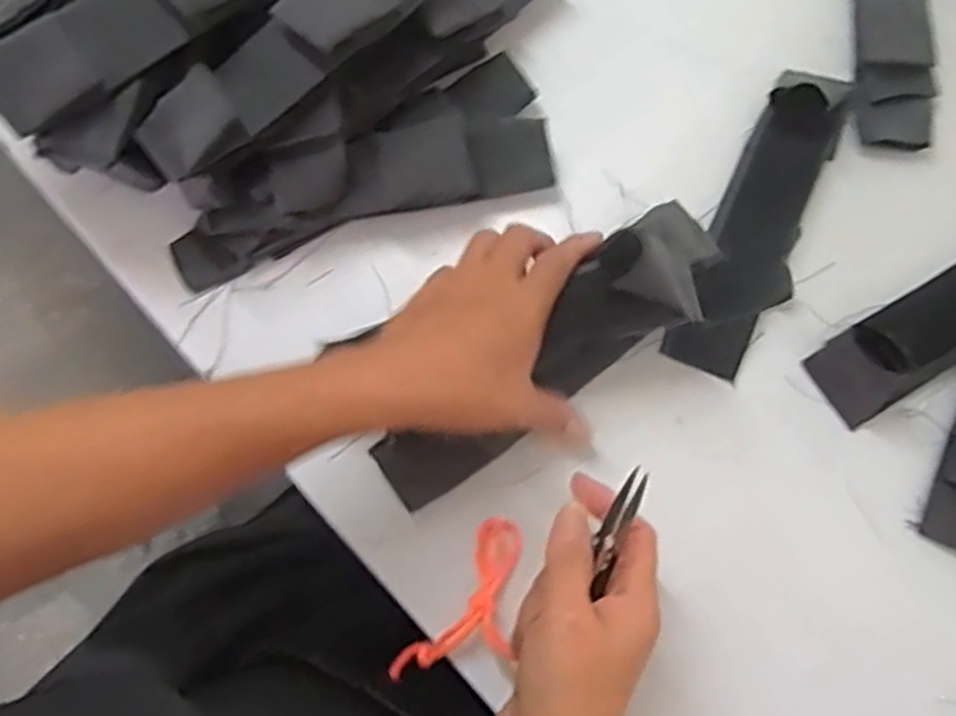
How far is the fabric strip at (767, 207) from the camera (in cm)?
46.5
